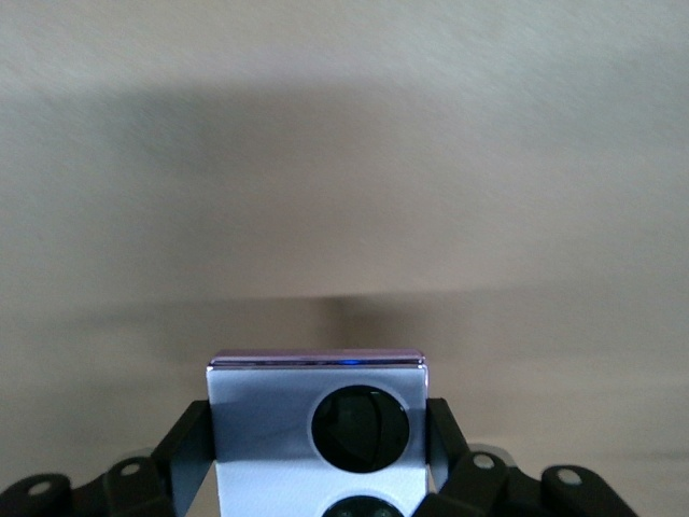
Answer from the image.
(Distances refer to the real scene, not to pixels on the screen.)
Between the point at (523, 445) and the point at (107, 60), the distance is 273 mm.
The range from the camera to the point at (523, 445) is 229 mm.
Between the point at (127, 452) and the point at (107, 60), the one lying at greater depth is the point at (127, 452).
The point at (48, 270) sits 198 mm from the camera.
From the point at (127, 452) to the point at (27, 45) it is 211 mm.
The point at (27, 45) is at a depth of 162 mm.
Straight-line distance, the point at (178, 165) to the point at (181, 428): 106 mm.
